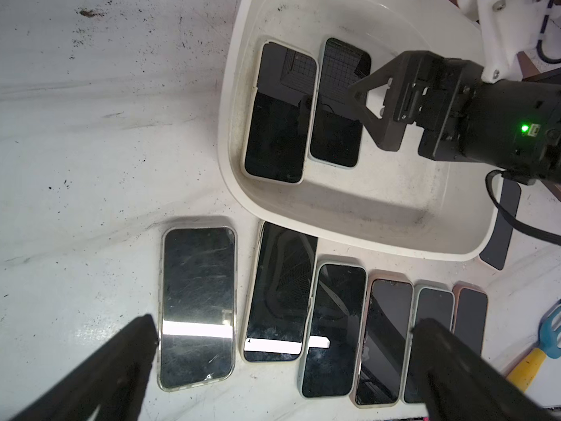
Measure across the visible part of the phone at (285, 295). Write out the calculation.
Real span ≈ 6.8 cm
Opposite edges: (252, 291), (309, 299)
Span in the image = √((309 − 252)² + (299 − 291)²) = 58 px
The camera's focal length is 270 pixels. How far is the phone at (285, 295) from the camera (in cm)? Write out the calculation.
Distance = focal length × real span / span in the image = 270 × 6.8 / 58 = 31.7 cm
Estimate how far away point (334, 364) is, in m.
0.327
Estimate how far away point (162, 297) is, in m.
0.268
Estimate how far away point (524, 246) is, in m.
0.487
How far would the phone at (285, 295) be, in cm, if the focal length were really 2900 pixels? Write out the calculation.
Distance = focal length × real span / span in the image = 2900 × 6.8 / 58 = 340.0 cm
